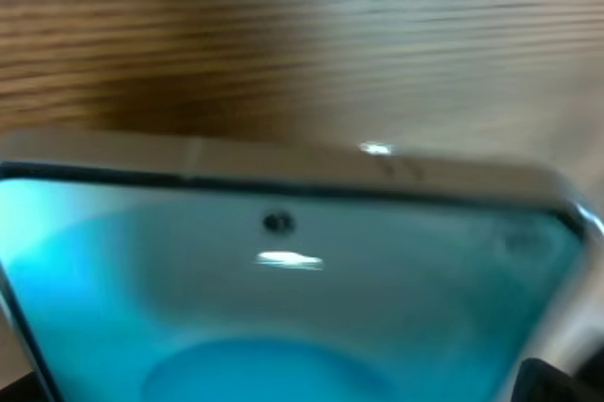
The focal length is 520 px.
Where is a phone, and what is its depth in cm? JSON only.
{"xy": [275, 302], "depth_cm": 6.6}
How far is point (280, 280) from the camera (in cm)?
6.4
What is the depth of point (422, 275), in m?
0.06
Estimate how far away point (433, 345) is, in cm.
7.1
